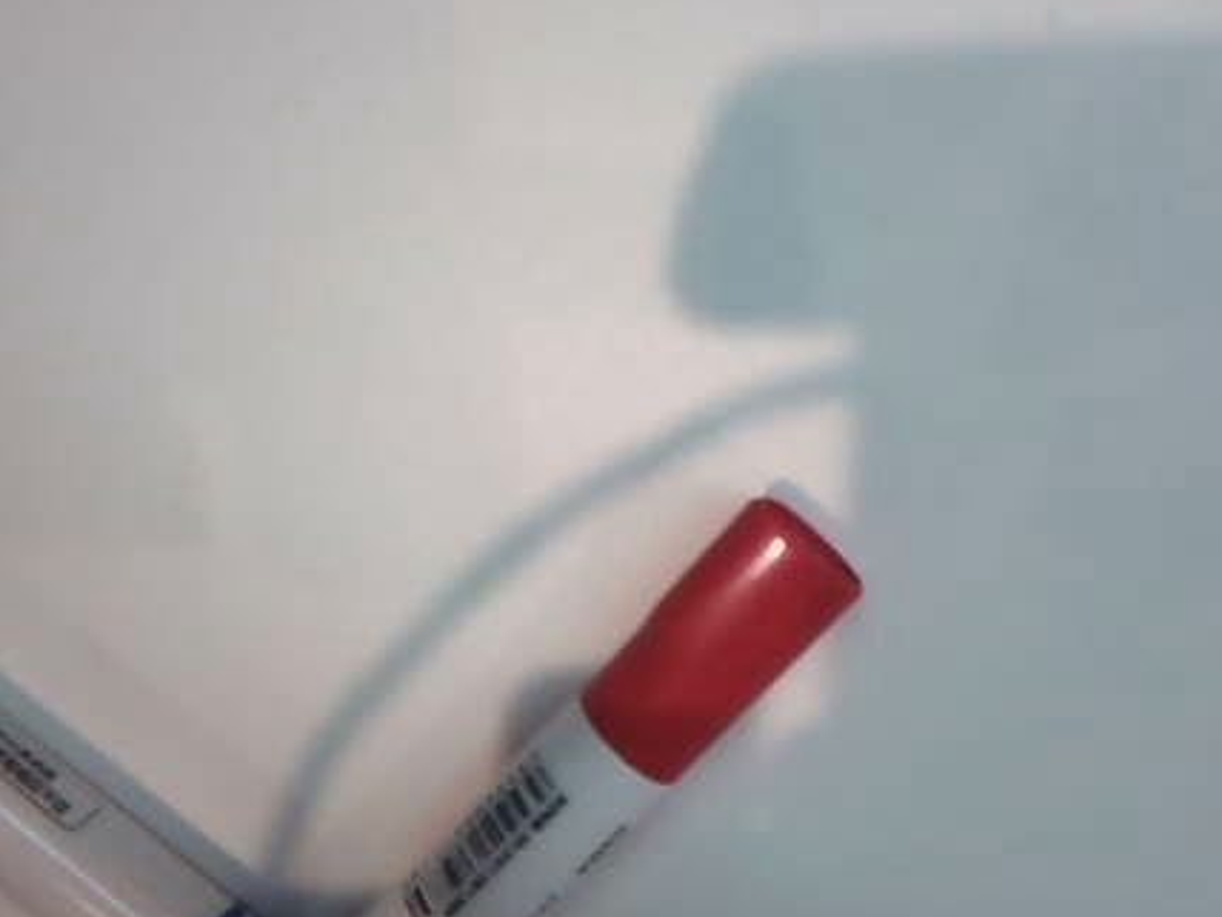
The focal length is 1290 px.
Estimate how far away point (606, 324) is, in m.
0.147
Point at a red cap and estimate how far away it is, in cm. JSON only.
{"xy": [766, 584], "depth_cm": 13.6}
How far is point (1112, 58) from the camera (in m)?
0.135
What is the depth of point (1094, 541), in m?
0.144
